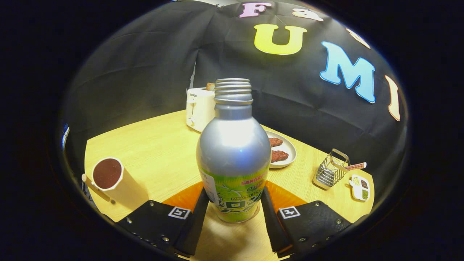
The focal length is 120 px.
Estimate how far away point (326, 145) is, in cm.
43.8
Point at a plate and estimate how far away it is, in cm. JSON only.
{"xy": [287, 148], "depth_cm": 37.1}
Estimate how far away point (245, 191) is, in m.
0.088
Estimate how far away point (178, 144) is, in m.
0.353
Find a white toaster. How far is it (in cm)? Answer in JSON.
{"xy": [200, 97], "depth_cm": 36.9}
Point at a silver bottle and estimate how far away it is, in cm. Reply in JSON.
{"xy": [234, 145], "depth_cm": 7.6}
